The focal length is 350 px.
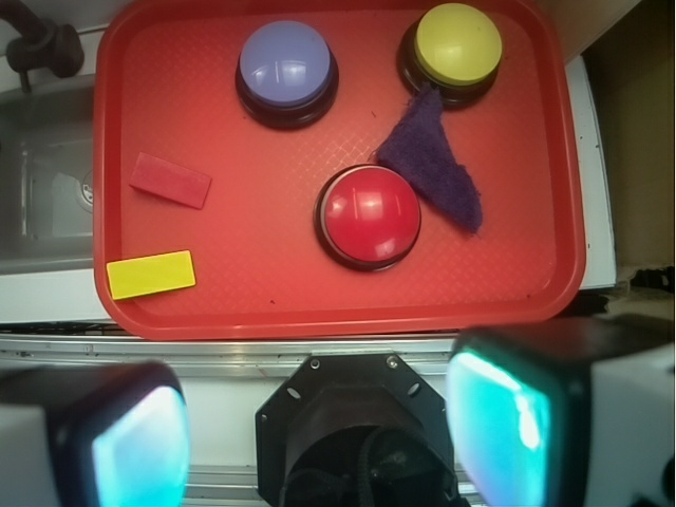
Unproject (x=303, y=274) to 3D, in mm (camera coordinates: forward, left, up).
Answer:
(291, 14, -13)

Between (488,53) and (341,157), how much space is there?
0.145 m

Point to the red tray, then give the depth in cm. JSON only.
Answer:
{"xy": [548, 211], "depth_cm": 29.6}

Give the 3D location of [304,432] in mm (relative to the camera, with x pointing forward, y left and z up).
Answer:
(222, 11, -112)

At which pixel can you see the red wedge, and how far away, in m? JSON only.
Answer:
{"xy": [169, 180], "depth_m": 0.284}

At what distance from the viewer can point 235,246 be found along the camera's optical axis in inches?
11.49

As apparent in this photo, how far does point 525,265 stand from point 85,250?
38.2 cm

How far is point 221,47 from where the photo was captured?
11.82 inches

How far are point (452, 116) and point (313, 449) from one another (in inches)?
11.10

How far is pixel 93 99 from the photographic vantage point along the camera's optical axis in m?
0.302

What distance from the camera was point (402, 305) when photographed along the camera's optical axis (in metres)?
0.291

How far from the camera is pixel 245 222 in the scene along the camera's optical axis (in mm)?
293

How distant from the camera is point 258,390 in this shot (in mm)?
284

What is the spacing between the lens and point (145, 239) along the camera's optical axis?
0.291 metres

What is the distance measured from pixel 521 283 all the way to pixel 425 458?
0.577 ft

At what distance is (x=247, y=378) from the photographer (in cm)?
28.3
